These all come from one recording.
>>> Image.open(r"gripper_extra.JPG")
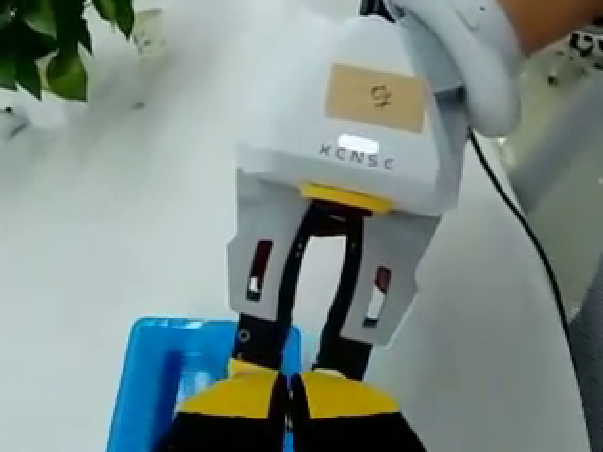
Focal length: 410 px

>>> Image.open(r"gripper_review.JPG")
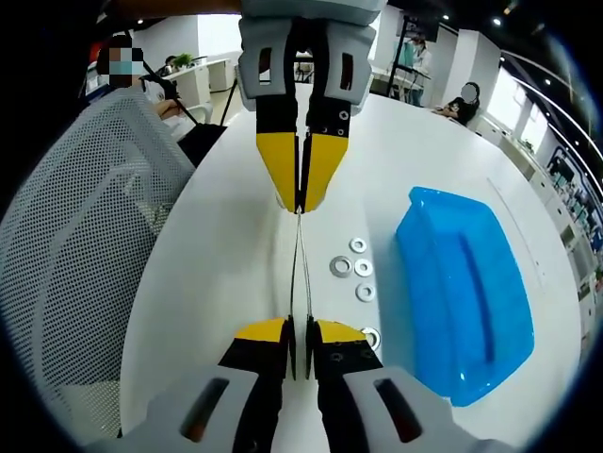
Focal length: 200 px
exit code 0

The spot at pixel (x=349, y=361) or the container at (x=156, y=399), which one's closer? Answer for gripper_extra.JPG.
Going with the spot at pixel (x=349, y=361).

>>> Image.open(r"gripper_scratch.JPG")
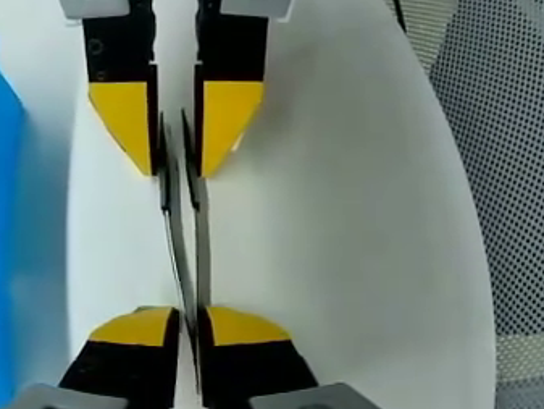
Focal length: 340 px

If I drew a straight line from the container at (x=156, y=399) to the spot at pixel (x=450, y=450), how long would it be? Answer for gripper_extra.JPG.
Close to 0.223 m.

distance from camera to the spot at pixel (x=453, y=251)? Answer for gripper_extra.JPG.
Around 0.358 m.

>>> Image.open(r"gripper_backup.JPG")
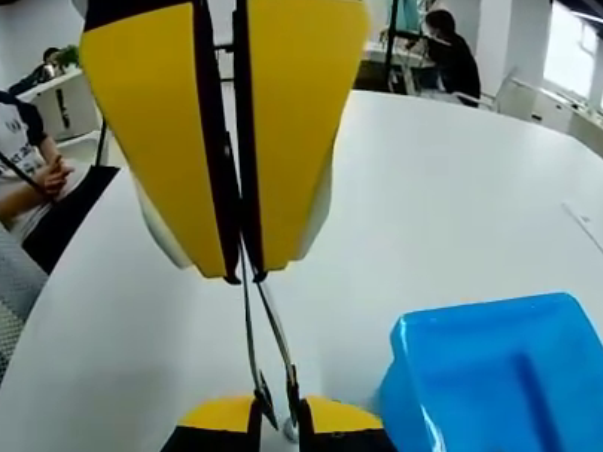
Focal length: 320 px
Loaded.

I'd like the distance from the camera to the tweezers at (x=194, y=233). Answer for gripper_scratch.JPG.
0.136 m from the camera.

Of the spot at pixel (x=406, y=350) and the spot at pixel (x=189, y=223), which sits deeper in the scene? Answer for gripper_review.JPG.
Farther: the spot at pixel (x=189, y=223)

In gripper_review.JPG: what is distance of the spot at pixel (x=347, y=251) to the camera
The camera is 0.168 m from the spot at pixel (x=347, y=251).

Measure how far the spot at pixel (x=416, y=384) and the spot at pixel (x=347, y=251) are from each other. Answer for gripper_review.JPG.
0.129 m or so.

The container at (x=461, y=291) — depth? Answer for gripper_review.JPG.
I'd estimate 0.143 m.

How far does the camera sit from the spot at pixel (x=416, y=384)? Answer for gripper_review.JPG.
I'd say 0.043 m.

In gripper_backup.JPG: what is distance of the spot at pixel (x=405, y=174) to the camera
0.337 m, roughly.

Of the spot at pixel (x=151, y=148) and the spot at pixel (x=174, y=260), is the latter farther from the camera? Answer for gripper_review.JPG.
no

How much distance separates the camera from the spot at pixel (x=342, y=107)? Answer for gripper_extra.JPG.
I'd estimate 0.101 m.

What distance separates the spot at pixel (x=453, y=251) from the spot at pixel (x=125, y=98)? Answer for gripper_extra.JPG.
It's about 0.526 m.

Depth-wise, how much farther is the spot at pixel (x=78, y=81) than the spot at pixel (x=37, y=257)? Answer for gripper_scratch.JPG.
Close to 0.026 m.

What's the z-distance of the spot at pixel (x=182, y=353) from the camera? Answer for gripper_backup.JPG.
0.154 m.

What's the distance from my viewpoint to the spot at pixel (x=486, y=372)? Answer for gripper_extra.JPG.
It's 0.282 m away.

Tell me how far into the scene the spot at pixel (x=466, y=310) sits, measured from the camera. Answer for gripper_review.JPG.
About 0.130 m from the camera.

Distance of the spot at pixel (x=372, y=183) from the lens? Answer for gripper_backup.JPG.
0.315 m, roughly.

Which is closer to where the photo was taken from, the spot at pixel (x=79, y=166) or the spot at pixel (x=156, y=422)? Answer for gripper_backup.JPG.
Looks like the spot at pixel (x=156, y=422).

